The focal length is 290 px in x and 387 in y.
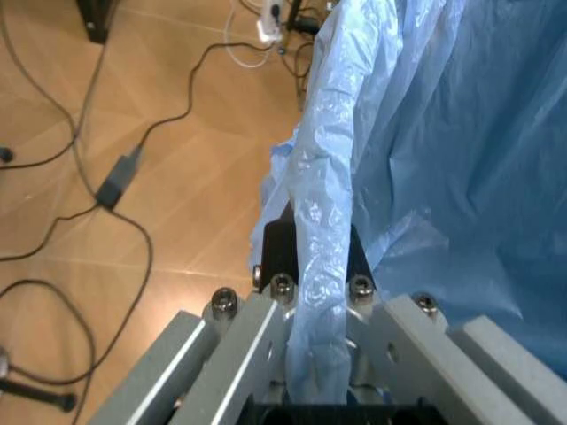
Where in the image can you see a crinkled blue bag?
[461,159]

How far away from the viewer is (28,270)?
2.531 feet

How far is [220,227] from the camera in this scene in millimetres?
926

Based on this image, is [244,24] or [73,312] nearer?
[73,312]

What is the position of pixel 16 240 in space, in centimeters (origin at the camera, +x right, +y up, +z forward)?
(-74.0, -4.9, 78.8)

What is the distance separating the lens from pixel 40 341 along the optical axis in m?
0.727

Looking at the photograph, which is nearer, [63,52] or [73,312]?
[73,312]

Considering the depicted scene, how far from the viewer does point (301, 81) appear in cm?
120.5

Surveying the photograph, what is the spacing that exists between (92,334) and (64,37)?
830 mm

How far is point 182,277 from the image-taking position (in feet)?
2.791

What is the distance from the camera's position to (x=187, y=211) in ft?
3.014

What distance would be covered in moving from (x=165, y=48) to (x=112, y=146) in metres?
0.380

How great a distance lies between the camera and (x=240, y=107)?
1093mm

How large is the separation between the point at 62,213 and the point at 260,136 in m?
0.648

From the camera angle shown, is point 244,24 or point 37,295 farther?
point 244,24

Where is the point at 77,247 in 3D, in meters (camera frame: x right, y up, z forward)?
(-0.589, -0.066, 0.816)

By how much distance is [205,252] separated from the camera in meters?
0.889

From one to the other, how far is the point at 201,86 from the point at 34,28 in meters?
0.605
